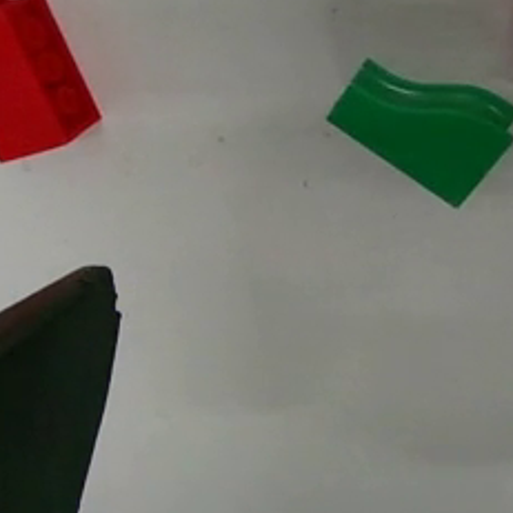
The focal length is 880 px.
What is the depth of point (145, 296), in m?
0.219
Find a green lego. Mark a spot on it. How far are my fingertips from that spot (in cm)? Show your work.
Where the fingertips would meet: pixel (333, 279), depth ≈ 14.9 cm
Green lego: pixel (445, 136), depth ≈ 16.7 cm
Ahead = object depth - fingertip depth = 16.7 - 14.9 = 1.8 cm
Right of the fingertips ≈ 2.1 cm
Down from the fingertips ≈ -2.5 cm
Straight-line distance = sqrt(ahead^2 + right^2 + down^2) = sqrt(1.8^2 + 2.1^2 + (-2.5)^2) = 3.7 cm
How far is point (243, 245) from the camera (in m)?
0.205
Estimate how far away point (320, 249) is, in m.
0.201
